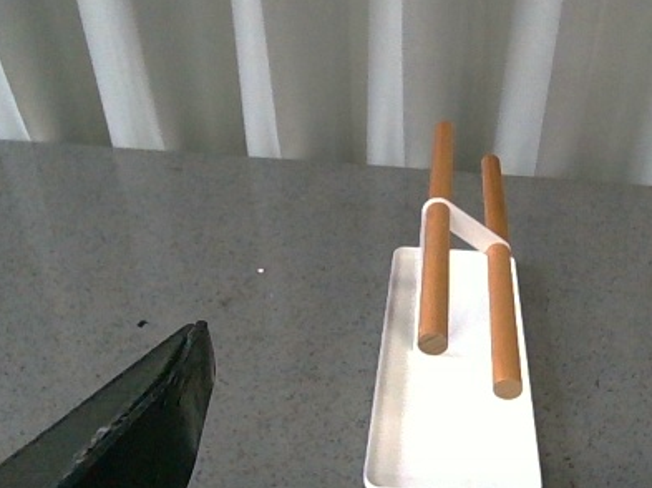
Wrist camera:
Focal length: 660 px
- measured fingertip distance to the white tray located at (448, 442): 34 centimeters
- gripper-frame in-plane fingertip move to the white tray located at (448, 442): 1 centimeter to the right, 27 centimeters down
